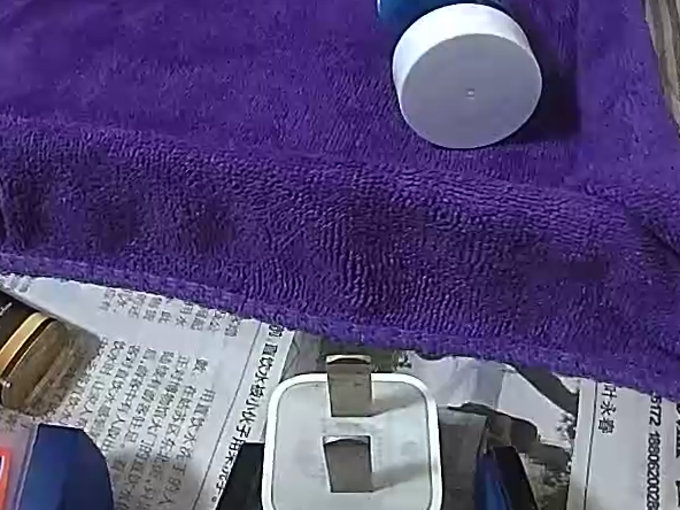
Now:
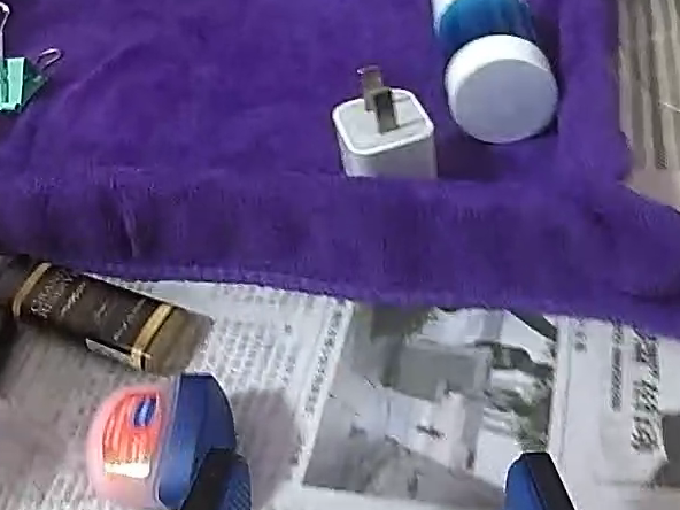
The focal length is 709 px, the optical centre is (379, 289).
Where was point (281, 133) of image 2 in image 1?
[218, 98]
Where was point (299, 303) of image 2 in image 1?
[218, 328]
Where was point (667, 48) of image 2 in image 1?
out of view
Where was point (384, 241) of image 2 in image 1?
[347, 254]
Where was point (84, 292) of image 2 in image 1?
out of view
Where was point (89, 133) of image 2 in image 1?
out of view
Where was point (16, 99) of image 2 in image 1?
out of view
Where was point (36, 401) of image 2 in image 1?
out of view
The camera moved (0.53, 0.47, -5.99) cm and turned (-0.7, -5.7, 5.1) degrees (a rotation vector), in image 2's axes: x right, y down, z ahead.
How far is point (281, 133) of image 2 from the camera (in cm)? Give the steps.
Match in image 1: (218, 98)
Lens distortion: too large to triangulate
Depth ≈ 25.8 cm
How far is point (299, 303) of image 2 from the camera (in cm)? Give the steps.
Match in image 1: (218, 328)
Lens distortion: small
With the camera's turn undone = (218, 328) rotated by (0.7, 5.7, -5.1) degrees = (294, 330)
Disparity in y = 330 - 303 = 27 px
Pixels from centre = 330 - 289 = 41 px
Depth = (focal length * move down - pixels from centre * move ahead) / disparity = (709 * 0.47 - 41 * (-5.99)) / 27 = (333.23 - (-245.59)) / 27 = 578.82 / 27 = 21.4 cm
